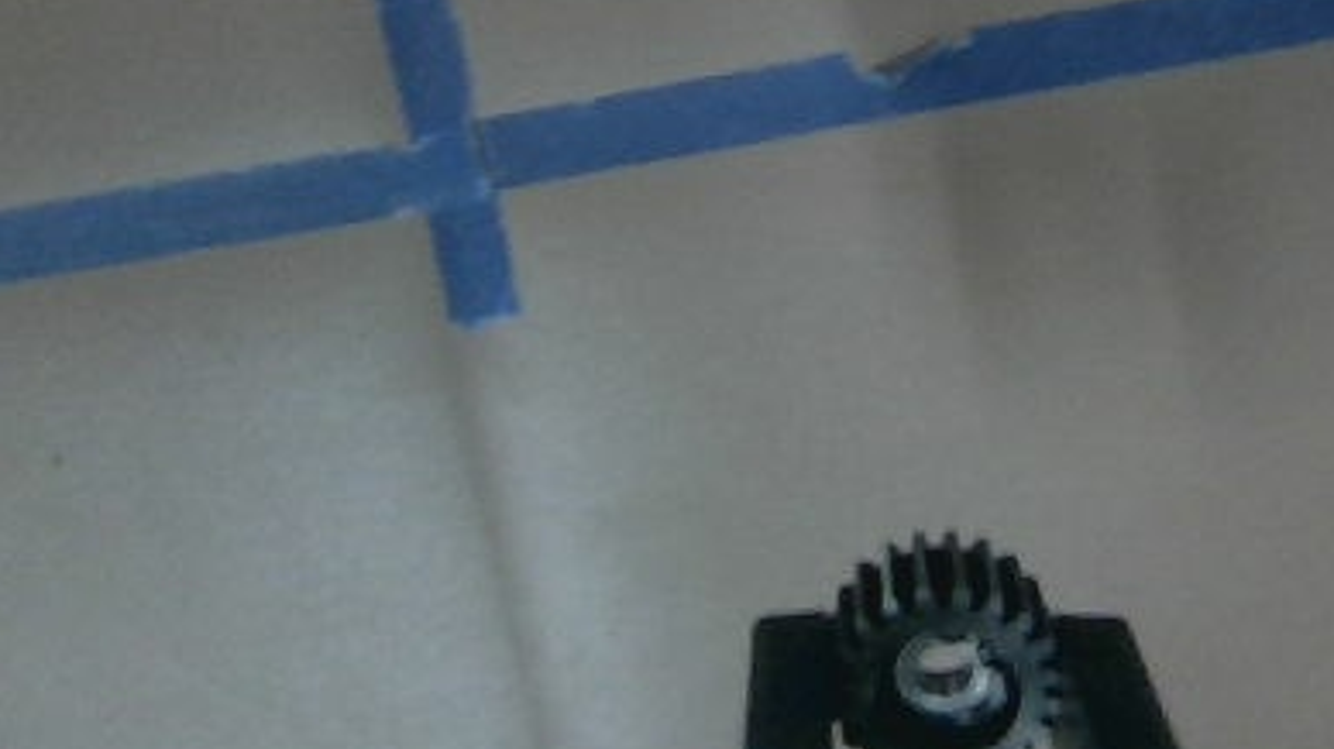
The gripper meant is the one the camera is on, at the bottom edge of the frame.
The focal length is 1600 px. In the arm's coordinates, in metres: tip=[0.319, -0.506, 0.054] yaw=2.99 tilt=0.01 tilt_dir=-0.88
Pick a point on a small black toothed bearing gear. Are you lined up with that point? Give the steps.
Small black toothed bearing gear: pixel (943, 668)
Spot straight below the gripper: (939, 716)
Error right in the image: about 0.000 m
Error up in the image: about 0.010 m
Image right, in the arm's axes = (cos(yaw), sin(yaw)) = (cos(2.99), sin(2.99)) = (-0.989, 0.151)
Image up, in the arm's axes = (-sin(yaw), cos(yaw)) = (-0.151, -0.989)
Move = error right * image right + error up * image up = 0.000 * (-0.989, 0.151) + 0.010 * (-0.151, -0.989) = (-0.002, -0.010) m
Target = tip + move = (0.319, -0.506) + (-0.002, -0.010) = (0.317, -0.516) m
Distance to move = sqrt((-0.002)^2 + (-0.010)^2) = 0.010 m
Lined up (within 0.02 m)? 0.010 < 0.02, so yes
